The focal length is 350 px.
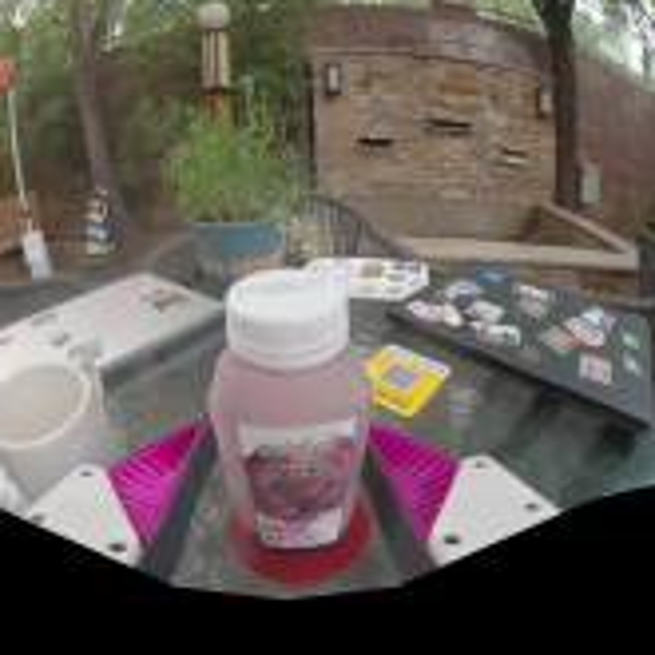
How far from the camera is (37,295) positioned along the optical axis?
23.86 inches

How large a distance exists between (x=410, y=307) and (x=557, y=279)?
157.4 cm

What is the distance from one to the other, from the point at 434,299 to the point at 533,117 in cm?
362.4

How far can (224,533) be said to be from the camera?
186mm

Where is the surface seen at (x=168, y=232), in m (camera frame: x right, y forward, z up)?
(-1.610, 3.174, 0.949)

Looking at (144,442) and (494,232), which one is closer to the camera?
(144,442)

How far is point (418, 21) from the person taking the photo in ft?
7.376

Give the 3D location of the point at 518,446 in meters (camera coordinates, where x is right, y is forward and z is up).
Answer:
(0.162, 0.246, -0.104)

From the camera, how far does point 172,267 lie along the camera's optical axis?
30.61 inches

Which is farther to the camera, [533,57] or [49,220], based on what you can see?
[49,220]

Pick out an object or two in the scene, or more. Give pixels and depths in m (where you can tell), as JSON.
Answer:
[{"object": "white box", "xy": [101, 319], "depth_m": 0.383}, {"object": "red round coaster", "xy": [303, 557], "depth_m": 0.163}, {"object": "potted plant", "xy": [240, 180], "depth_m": 0.419}, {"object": "clear plastic bottle", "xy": [291, 418]}, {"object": "white cup", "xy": [33, 430], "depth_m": 0.165}, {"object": "yellow card", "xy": [406, 379], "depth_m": 0.332}]

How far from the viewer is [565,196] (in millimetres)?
2967

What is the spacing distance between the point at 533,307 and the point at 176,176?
53.1 cm

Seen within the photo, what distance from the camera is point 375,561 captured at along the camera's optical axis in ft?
0.559

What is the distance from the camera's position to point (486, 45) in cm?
228.7

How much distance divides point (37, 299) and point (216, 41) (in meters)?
2.194

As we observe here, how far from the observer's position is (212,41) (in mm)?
1678

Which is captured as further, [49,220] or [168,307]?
[49,220]
